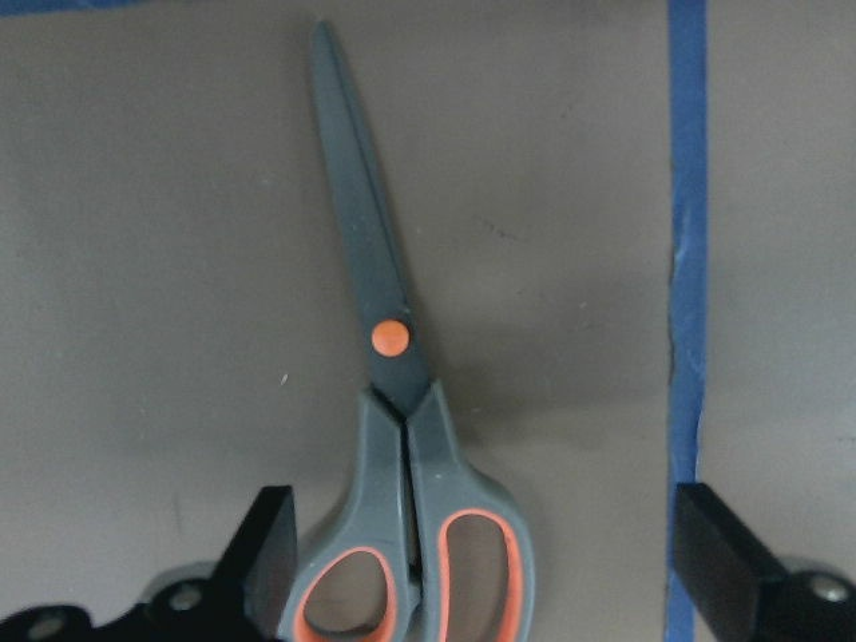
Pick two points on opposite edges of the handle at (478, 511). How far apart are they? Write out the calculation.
Physical span: about 3.0 cm
Opposite edges: (417, 516), (517, 509)
Span in the image = sqrt((517 - 417)^2 + (516 - 509)^2) = 100 px
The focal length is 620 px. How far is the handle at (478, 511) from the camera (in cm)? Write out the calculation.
Depth = focal length * physical span / span in the image = 620 * 3.0 / 100 = 18.6 cm
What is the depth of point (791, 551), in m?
0.196
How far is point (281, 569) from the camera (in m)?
0.135
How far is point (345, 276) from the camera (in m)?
0.169
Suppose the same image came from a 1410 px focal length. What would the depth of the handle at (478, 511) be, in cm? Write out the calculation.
Depth = focal length * physical span / span in the image = 1410 * 3.0 / 100 = 42.3 cm
